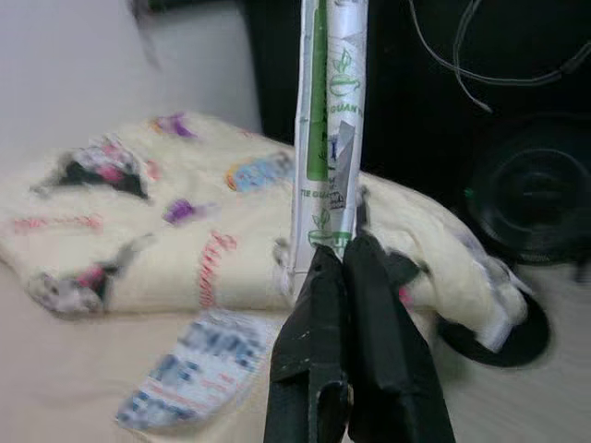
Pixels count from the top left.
Operator: Tell me the distance from the viewpoint to pixel (71, 219). Give it in cm. Tell me briefly.
Robot: 73.9 centimeters, roughly.
Operator: What's the z-distance of pixel (343, 222) from the camera? Give it in cm. Tell me briefly.
Robot: Pixel (343, 222) sits about 11.9 centimeters away.
Operator: How far off is pixel (440, 306) from whoever took this picture? Give it in cm. Tell me briefly.
Robot: Its depth is about 60.7 centimeters.
